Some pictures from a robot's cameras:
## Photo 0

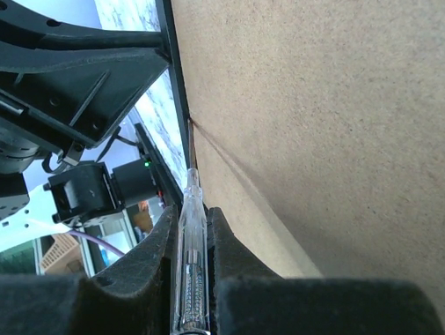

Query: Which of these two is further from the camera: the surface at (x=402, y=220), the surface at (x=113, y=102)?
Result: The surface at (x=113, y=102).
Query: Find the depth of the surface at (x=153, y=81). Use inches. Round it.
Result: About 8 inches.
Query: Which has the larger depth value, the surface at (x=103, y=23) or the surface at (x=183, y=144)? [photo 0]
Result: The surface at (x=103, y=23).
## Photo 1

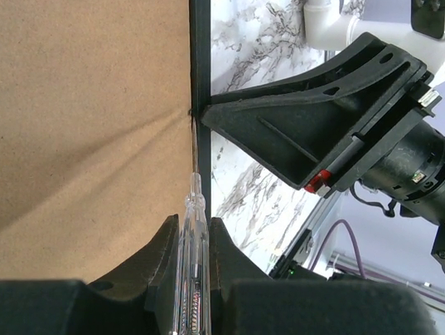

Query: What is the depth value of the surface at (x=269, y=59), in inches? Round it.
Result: About 12 inches.
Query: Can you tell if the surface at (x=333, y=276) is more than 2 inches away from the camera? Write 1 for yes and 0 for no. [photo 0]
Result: 1
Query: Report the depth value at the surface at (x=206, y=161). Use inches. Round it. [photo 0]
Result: About 9 inches.
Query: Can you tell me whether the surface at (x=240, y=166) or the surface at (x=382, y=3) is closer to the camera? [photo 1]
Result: The surface at (x=240, y=166).
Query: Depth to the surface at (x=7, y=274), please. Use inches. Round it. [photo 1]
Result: About 6 inches.
